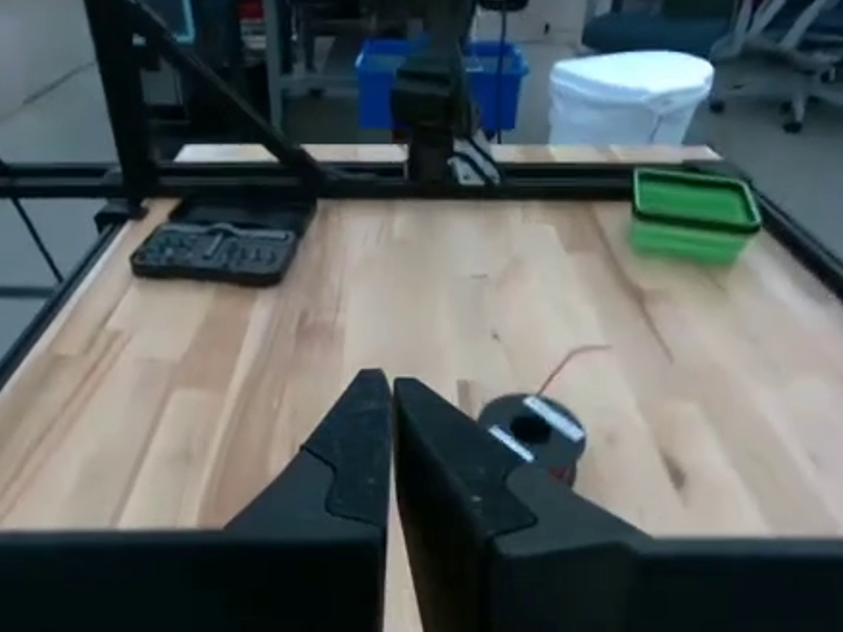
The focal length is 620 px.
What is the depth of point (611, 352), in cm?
51.2
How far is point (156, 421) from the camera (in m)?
0.462
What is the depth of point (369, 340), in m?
0.533
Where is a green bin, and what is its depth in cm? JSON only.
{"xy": [724, 216], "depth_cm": 64.8}
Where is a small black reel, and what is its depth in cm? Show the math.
Position in the image: (529, 421)
Endpoints: (493, 399), (578, 456)
Apparent size = sqrt((578 - 493)^2 + (456 - 399)^2) = 102 px
True size ≈ 6.3 cm
Distance = focal length * true size / apparent size = 620 * 6.3 / 102 = 38.3 cm
